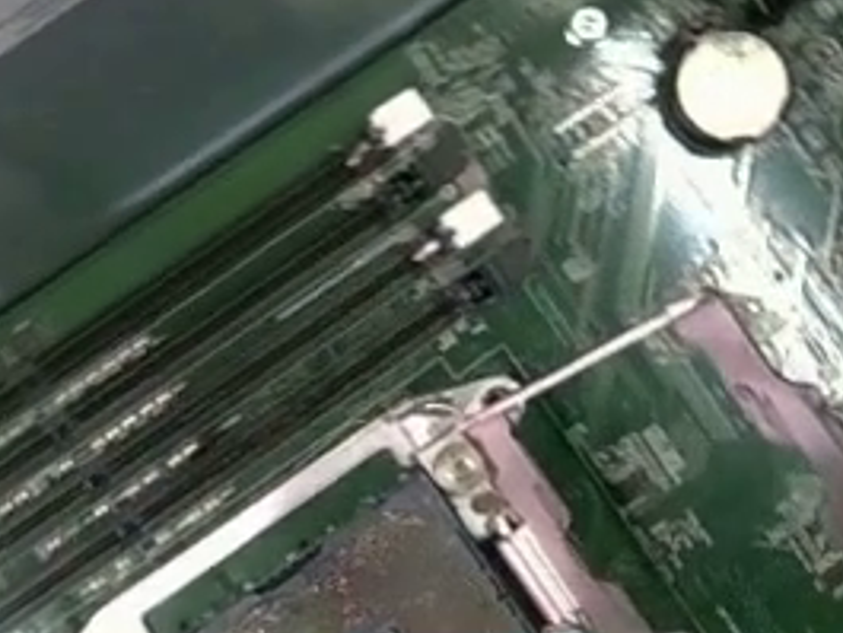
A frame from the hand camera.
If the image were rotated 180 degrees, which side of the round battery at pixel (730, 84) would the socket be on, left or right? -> right
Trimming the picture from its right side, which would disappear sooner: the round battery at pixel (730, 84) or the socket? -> the round battery
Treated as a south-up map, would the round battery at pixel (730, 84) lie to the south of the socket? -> yes
